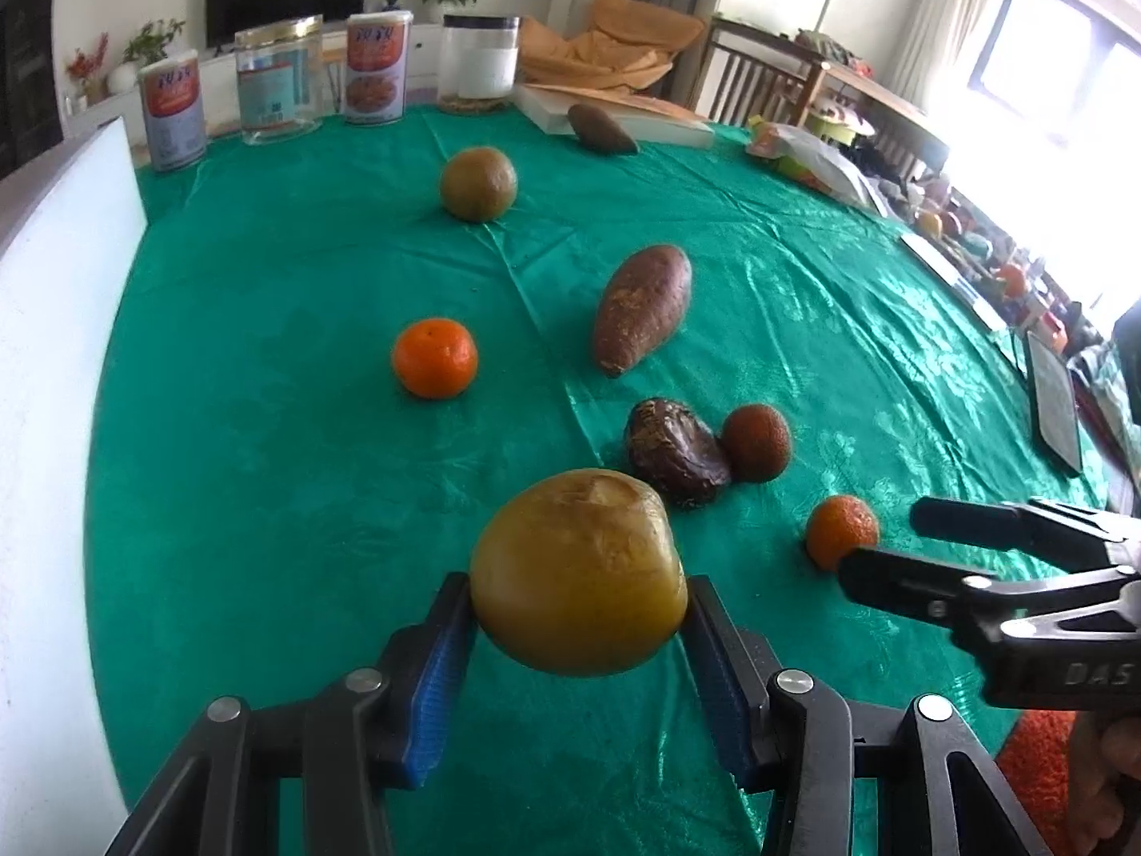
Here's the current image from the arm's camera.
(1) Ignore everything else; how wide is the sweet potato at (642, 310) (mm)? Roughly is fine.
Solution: 36
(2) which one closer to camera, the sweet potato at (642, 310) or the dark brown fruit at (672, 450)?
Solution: dark brown fruit
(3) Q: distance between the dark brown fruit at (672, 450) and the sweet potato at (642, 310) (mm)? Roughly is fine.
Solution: 73
